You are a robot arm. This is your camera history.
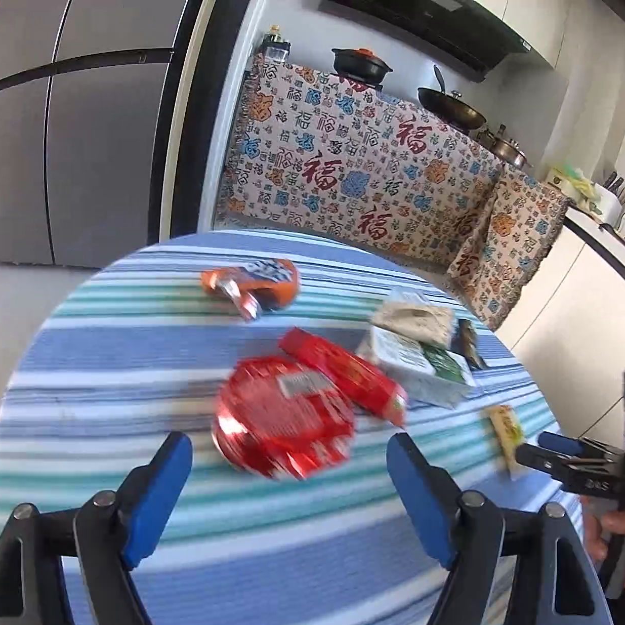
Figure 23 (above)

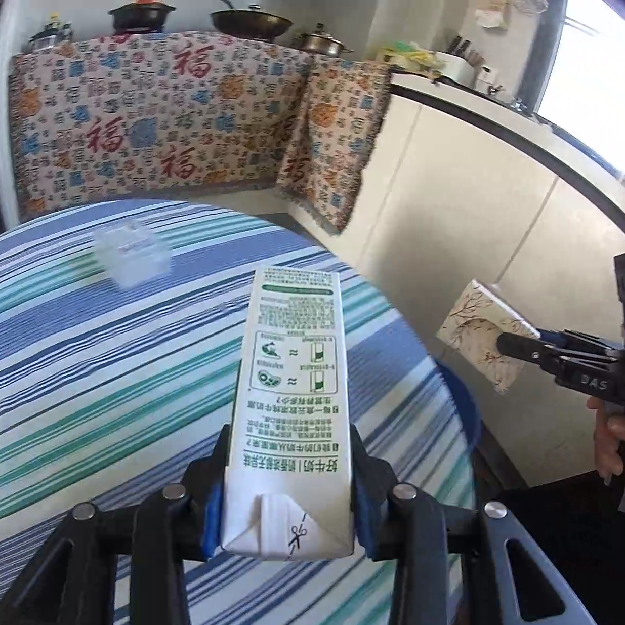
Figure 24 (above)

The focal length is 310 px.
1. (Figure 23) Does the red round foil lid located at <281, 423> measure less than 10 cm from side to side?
yes
